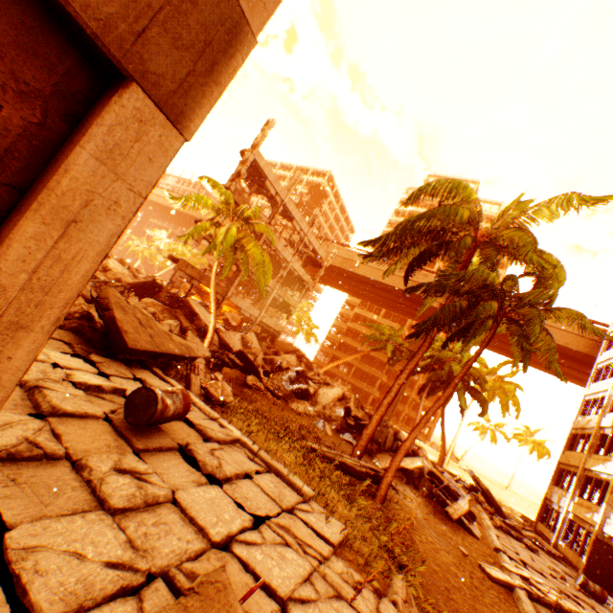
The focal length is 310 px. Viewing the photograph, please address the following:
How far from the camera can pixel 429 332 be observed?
11.1m

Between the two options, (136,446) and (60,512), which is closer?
(60,512)

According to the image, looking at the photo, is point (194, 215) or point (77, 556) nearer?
point (77, 556)

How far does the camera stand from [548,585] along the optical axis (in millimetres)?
10633

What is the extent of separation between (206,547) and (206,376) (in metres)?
9.44

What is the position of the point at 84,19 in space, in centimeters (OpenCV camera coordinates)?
(-76, -98, 105)

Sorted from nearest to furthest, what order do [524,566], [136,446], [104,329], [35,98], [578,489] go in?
1. [35,98]
2. [136,446]
3. [104,329]
4. [524,566]
5. [578,489]

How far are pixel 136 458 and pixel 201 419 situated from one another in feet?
8.48

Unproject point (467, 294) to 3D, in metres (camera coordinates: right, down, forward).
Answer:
(5.45, -0.40, 10.34)

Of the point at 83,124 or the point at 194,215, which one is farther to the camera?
the point at 194,215

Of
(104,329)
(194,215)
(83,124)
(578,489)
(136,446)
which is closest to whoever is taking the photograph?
(83,124)

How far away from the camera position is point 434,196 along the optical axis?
11.3 m

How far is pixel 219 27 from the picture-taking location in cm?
141

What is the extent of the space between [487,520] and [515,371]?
2502 centimetres

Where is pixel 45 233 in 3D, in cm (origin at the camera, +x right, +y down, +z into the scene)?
(-100, -28, 118)

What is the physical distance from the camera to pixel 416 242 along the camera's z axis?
12.7 metres

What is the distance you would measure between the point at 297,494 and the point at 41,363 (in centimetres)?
477

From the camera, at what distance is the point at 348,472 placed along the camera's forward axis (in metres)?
9.27

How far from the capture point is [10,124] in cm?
109

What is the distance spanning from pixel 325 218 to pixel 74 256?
82.0 meters

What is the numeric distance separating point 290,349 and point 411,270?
81.1 ft

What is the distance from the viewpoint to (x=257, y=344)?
2630cm

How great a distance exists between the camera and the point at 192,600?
201 centimetres
